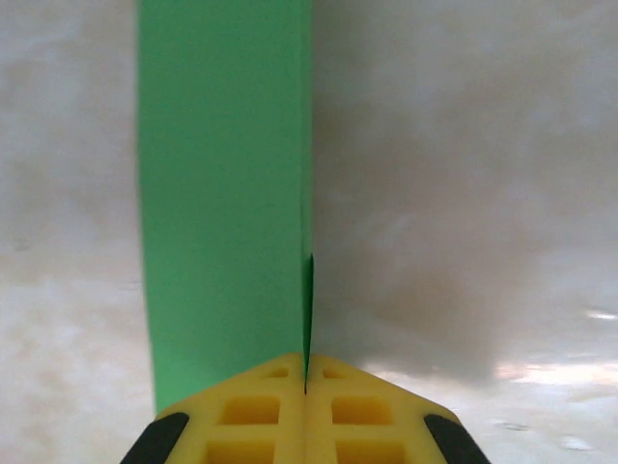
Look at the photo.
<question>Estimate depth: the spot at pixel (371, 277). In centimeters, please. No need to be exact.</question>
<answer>12cm.</answer>
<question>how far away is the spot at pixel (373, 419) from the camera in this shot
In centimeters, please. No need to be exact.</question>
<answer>7cm.</answer>
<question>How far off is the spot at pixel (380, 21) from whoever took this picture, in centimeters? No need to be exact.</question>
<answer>11cm.</answer>
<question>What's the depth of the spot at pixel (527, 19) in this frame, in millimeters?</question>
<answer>100mm.</answer>
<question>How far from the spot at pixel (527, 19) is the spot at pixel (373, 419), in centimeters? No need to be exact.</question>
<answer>11cm.</answer>
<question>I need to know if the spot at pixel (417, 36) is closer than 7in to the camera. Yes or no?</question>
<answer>Yes.</answer>
